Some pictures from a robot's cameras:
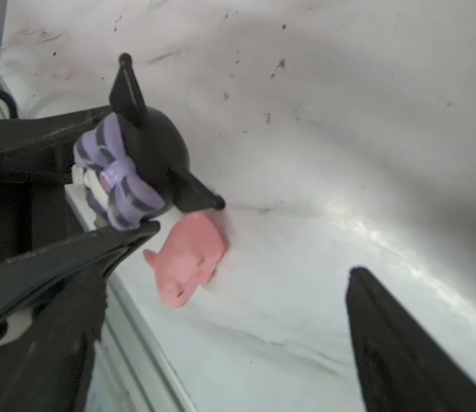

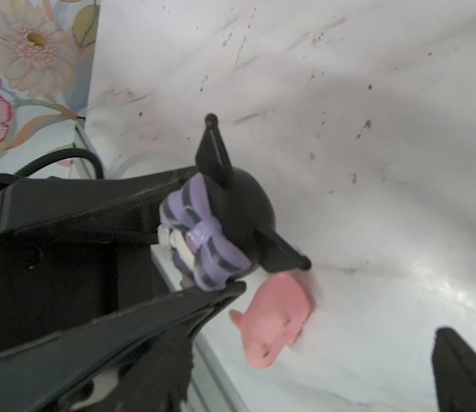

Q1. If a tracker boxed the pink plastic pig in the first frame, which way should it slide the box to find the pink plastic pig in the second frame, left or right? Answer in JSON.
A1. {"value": "right"}

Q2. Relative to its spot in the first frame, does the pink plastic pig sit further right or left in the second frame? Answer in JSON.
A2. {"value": "right"}

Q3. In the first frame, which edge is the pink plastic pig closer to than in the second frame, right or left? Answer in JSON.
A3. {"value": "left"}

